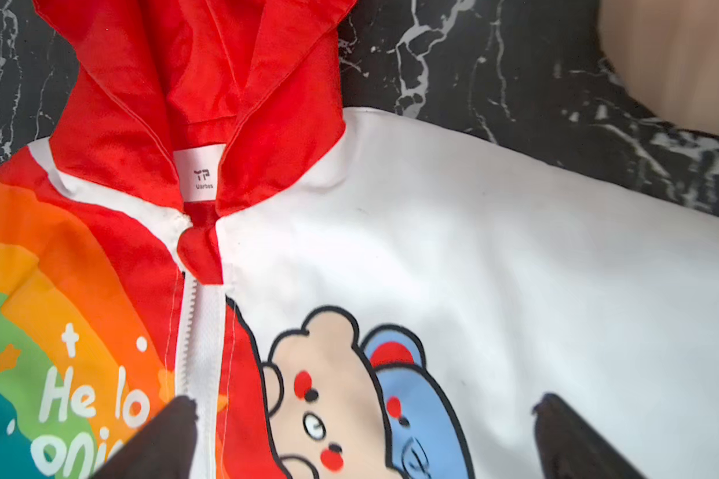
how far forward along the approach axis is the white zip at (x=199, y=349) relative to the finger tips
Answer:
9.8 cm from the fingertips.
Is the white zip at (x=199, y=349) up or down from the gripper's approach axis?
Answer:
It's down in the gripper's frame.
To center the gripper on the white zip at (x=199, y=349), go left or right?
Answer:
From what I can see, left.
